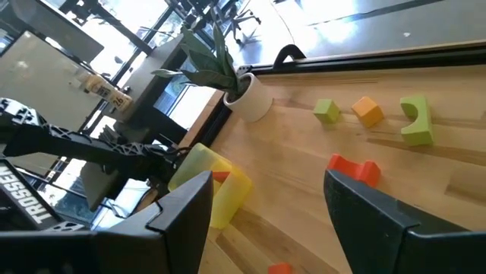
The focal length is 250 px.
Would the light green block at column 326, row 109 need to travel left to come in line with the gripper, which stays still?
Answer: Yes.
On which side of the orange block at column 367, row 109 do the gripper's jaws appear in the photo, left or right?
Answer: Left.
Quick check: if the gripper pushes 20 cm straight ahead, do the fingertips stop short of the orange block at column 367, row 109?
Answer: Yes.
